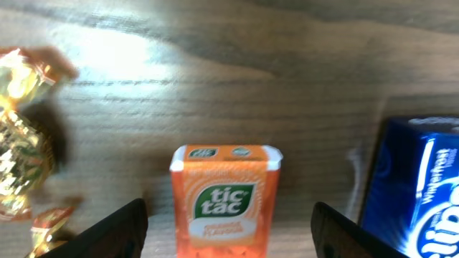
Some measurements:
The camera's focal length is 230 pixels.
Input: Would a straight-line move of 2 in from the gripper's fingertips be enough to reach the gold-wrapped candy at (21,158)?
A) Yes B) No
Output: B) No
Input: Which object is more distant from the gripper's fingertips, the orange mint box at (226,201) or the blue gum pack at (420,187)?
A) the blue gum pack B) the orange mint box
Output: A) the blue gum pack
